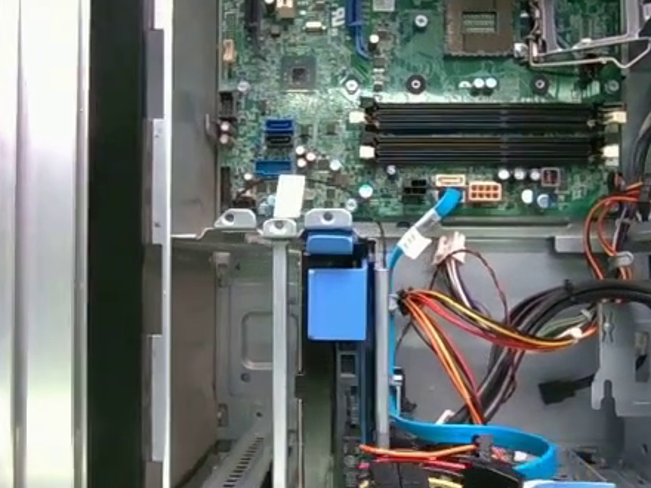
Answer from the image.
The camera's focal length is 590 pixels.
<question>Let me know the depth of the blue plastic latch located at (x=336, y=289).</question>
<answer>Depth: 21.5 cm.</answer>
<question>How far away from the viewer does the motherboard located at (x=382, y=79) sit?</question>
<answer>I'd estimate 35.7 cm.</answer>
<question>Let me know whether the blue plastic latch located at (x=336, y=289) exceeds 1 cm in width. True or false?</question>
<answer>True.</answer>
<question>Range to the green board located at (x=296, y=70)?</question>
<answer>Roughly 35.7 cm from the viewpoint.</answer>
